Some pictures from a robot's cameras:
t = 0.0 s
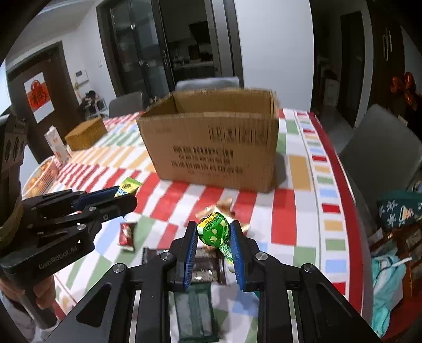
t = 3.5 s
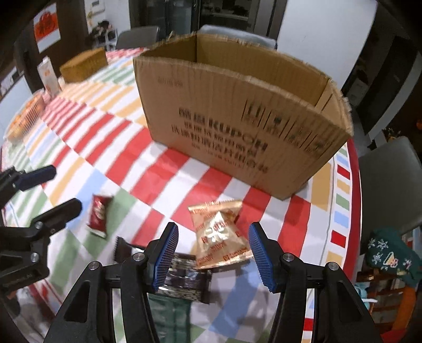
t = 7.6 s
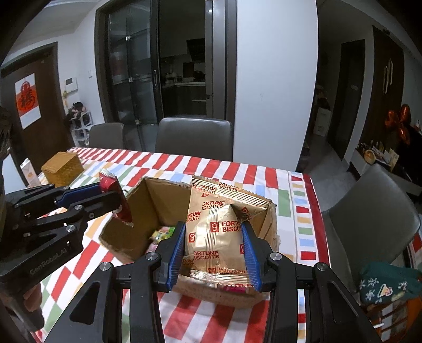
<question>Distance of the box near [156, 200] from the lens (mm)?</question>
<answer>313mm.</answer>
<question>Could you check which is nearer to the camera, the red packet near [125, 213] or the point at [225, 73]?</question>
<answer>The red packet near [125, 213].</answer>
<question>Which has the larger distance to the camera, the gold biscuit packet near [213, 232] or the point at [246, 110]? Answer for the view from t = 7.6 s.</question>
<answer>The point at [246, 110].</answer>
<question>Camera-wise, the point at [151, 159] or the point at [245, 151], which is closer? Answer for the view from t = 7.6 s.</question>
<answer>The point at [151, 159].</answer>
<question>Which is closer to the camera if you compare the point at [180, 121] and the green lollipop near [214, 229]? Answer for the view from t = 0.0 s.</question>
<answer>The green lollipop near [214, 229].</answer>
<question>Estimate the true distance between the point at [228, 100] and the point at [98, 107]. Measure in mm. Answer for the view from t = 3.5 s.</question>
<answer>373mm.</answer>
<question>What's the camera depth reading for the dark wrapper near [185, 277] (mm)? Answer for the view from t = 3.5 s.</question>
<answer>158mm.</answer>
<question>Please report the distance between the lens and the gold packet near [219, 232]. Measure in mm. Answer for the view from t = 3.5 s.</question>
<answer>164mm.</answer>
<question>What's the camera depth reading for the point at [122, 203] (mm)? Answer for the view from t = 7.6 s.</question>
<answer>148mm.</answer>
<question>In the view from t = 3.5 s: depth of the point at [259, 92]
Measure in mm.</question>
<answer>108mm.</answer>
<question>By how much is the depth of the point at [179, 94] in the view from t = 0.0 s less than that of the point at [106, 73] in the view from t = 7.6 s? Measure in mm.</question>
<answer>942mm.</answer>
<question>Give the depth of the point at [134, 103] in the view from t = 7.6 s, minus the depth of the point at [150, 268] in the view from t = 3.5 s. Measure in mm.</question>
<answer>1411mm.</answer>
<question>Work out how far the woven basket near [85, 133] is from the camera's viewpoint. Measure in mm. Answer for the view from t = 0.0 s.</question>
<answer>557mm.</answer>
